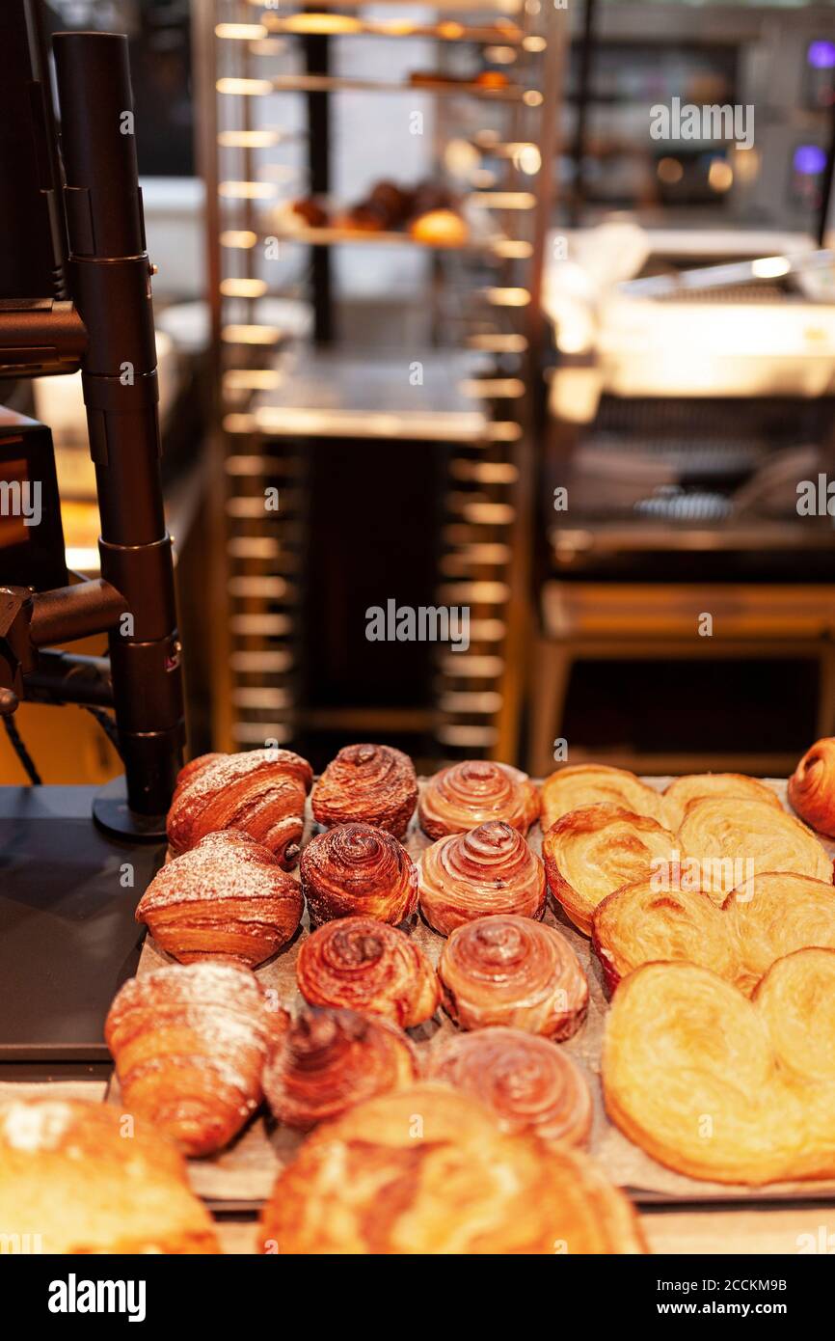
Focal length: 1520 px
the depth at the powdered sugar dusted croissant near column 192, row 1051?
680 millimeters
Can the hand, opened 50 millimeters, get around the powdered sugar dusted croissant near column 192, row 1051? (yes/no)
no
